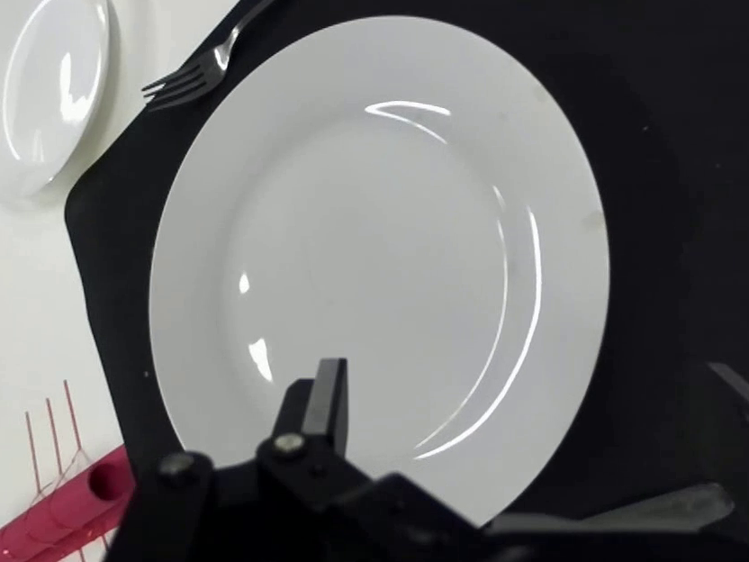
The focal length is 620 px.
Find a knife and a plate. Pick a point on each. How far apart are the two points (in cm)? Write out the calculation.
Knife: at (662, 512), depth ~ 22.5 cm
Plate: at (383, 252), depth ~ 28.7 cm
Difference across the image ~ 14.3 cm
Depth difference = 28.7 - 22.5 = 6.2 cm
Straight-line distance = sqrt(difference across the image**2 + depth difference**2) = sqrt(14.3**2 + 6.2**2) = 15.6 cm
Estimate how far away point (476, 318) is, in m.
0.260
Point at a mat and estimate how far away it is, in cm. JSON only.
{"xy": [120, 211], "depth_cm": 40.5}
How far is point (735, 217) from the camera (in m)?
0.221
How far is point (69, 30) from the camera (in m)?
0.451
